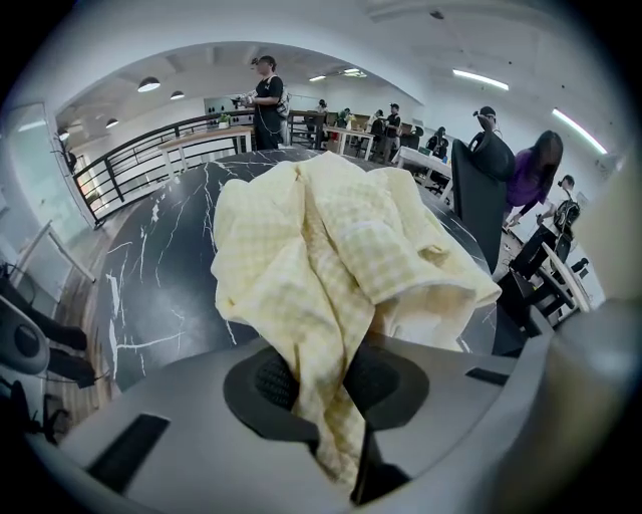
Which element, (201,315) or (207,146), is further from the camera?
(207,146)

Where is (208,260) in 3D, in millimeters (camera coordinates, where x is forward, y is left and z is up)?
(145, 124, -7)

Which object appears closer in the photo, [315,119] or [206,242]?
[206,242]

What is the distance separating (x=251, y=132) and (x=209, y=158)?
180.1 centimetres

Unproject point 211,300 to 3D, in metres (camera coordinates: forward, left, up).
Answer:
(0.117, 0.099, -0.043)

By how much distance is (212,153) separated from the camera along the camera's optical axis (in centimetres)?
239.5

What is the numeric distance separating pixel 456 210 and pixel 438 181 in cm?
370.4

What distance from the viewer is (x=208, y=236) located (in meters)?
0.17

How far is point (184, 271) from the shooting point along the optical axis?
12.9cm

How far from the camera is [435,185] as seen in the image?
3.02m

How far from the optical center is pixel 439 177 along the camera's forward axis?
2.73 meters

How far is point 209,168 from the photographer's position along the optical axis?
0.34 meters

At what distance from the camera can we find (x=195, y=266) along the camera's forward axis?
0.14 m

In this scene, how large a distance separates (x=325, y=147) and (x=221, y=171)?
5049mm

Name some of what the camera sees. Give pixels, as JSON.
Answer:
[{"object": "yellow cloth", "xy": [341, 241]}]

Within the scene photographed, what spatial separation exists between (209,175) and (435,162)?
222.1cm

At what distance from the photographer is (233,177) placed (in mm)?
305

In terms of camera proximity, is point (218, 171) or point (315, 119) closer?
point (218, 171)
